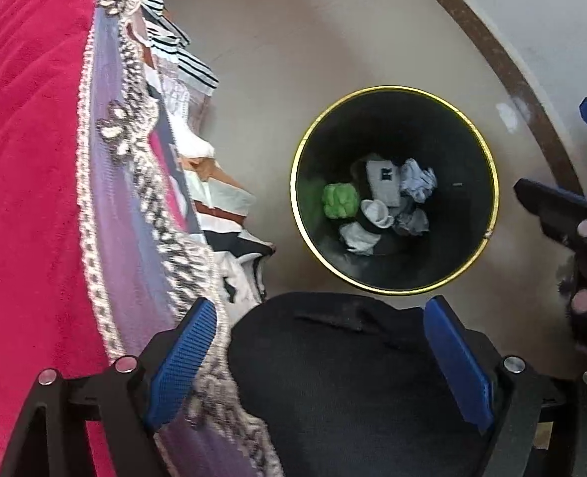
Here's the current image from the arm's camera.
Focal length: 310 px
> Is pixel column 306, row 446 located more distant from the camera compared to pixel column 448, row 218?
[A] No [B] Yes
A
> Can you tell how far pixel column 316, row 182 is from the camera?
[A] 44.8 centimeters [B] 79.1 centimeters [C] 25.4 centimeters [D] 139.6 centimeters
A
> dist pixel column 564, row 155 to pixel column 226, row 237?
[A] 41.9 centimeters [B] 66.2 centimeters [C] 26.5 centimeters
B
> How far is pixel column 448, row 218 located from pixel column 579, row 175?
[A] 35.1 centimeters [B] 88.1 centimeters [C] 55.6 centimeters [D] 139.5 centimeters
A
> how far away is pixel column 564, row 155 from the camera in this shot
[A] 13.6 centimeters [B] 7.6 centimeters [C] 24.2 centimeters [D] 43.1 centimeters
D
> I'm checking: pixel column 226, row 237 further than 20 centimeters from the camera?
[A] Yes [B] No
A
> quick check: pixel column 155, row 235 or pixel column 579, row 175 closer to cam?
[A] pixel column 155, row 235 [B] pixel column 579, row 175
A
